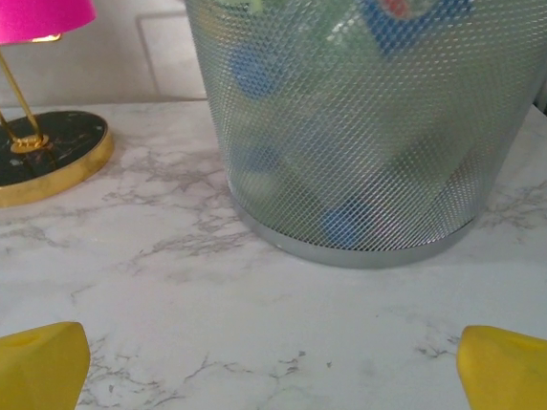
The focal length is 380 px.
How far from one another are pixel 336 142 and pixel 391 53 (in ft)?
0.17

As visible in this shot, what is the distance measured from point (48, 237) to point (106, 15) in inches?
11.16

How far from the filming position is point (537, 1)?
153mm

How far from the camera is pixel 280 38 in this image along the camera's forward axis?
16.2cm

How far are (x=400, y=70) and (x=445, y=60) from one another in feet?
0.06

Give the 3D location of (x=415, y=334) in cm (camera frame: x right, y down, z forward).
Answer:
(8.2, 7.4, 21.7)

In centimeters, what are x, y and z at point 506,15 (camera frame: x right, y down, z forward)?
(9.5, -7.7, 15.2)

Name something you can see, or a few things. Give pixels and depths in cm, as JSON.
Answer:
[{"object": "bin", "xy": [367, 157], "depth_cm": 19.5}]

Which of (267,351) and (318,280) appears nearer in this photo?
(267,351)

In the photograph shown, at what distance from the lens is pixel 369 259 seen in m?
0.25

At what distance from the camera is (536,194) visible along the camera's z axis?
0.31 m

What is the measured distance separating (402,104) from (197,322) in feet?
0.55

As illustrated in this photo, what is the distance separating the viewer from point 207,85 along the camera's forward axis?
0.23m

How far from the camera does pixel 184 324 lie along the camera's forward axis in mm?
228

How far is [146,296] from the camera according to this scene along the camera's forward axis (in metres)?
0.25

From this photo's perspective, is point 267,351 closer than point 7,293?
Yes

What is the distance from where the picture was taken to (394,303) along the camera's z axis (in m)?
0.23
